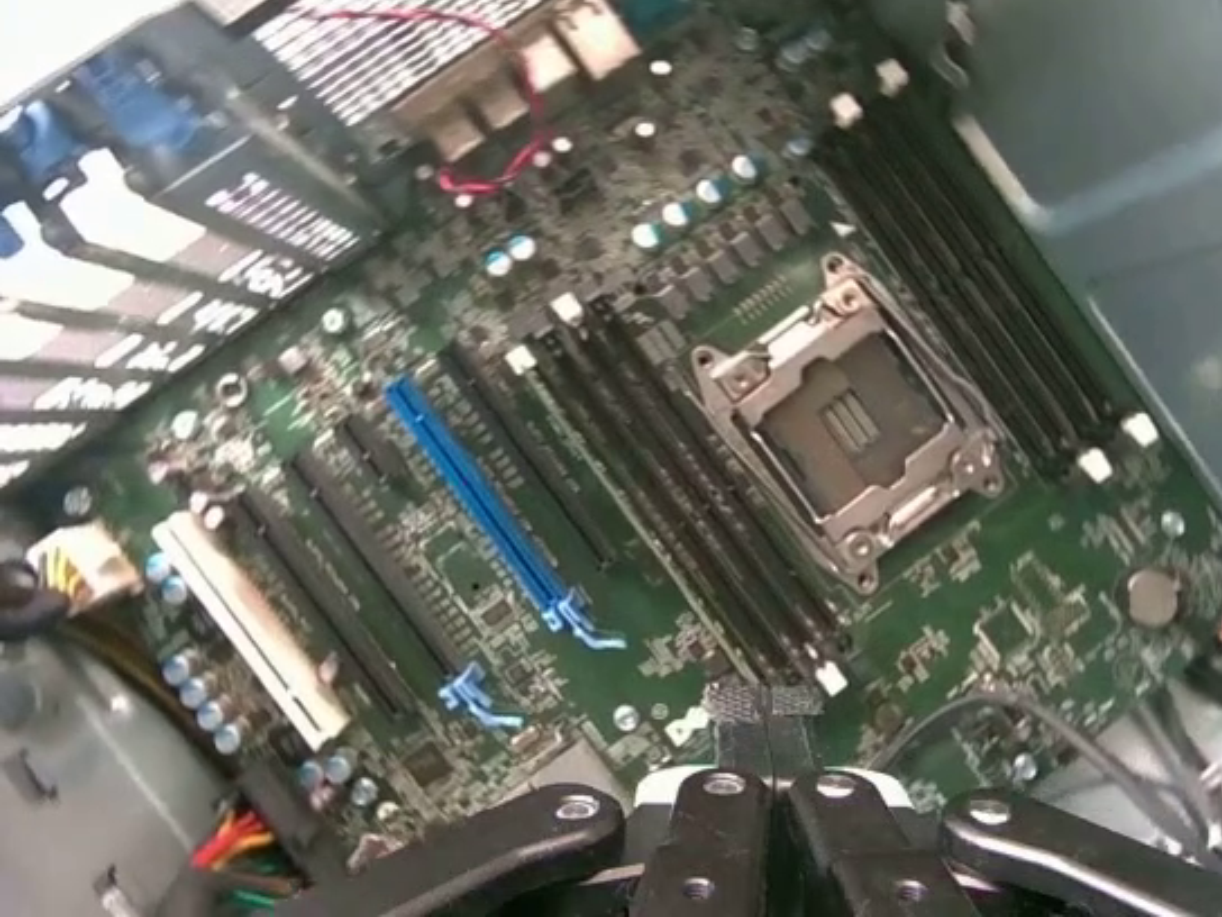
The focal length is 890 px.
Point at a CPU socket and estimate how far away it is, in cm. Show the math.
Position in the image: (845, 412)
Opposite edges: (782, 324), (928, 516)
Apparent size = √((928 − 782)² + (516 − 324)²) = 241 px
True size ≈ 8.2 cm
Distance from the camera = focal length × true size ÷ apparent size = 890 × 8.2 ÷ 241 = 30.3 cm
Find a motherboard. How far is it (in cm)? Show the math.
Position in the image: (735, 398)
Opposite edges: (235, 761), (1031, 247)
Apparent size = √((1031 − 235)² + (761 − 247)²) = 948 px
True size ≈ 32.2 cm
Distance from the camera = focal length × true size ÷ apparent size = 890 × 32.2 ÷ 948 = 30.2 cm
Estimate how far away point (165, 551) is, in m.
0.286
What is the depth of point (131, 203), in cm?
19.1
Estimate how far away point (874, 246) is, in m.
0.310
